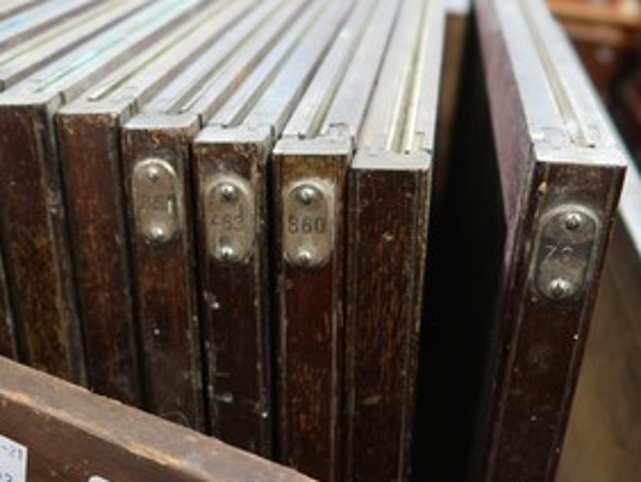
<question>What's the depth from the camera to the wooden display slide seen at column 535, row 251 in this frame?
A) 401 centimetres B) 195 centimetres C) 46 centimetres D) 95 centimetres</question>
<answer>C</answer>
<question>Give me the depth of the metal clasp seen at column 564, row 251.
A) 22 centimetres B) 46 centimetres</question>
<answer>B</answer>
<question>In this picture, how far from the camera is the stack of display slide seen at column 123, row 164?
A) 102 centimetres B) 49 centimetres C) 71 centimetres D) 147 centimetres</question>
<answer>B</answer>
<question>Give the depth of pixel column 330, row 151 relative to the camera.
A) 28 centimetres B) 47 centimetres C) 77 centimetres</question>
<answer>B</answer>
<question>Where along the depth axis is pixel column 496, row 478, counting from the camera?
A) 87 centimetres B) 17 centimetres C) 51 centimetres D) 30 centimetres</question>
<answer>C</answer>
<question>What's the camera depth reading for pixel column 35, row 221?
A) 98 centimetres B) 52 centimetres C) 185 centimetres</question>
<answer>B</answer>
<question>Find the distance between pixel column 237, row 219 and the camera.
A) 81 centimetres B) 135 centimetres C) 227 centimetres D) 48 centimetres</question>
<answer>D</answer>
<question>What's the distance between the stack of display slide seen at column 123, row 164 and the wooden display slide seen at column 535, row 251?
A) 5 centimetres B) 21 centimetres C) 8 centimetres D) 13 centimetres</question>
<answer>D</answer>
